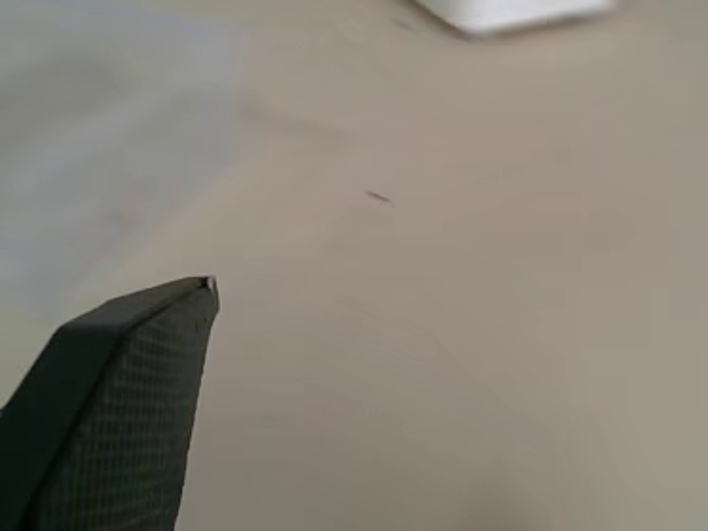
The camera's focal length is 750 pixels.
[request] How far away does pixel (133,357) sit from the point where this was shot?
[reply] Maybe 3.0 inches.
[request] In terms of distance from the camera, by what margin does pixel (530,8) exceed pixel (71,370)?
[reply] Approximately 9.8 inches.
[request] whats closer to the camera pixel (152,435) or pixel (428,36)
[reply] Looks like pixel (152,435).
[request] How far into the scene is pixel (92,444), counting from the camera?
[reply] Somewhere near 2.6 inches.
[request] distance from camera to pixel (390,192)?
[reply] Roughly 9.7 inches.
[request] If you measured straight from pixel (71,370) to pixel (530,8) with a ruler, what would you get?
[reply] 11.6 inches
